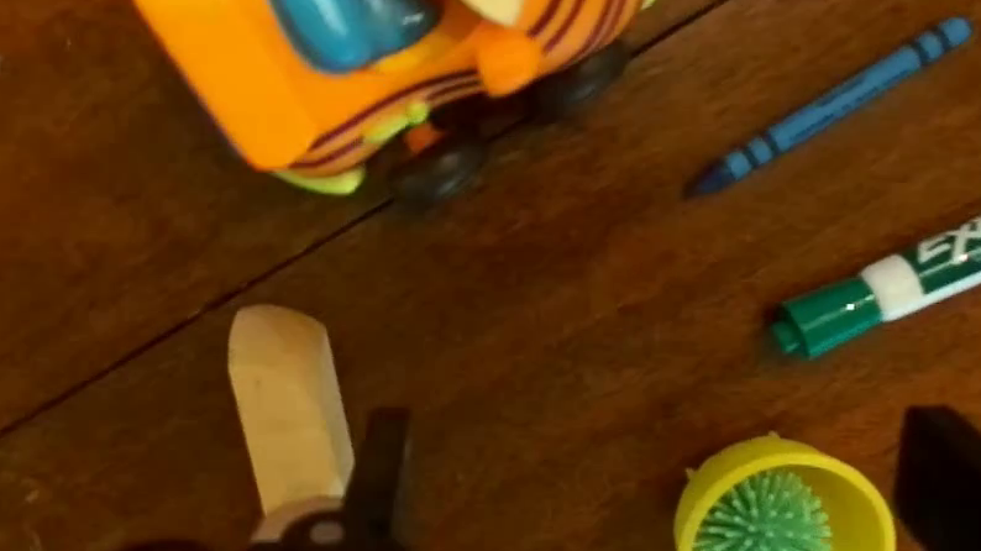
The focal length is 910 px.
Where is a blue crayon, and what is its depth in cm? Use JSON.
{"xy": [948, 35], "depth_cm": 24.4}
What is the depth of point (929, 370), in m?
0.275
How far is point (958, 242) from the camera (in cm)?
25.1
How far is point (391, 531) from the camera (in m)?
0.122
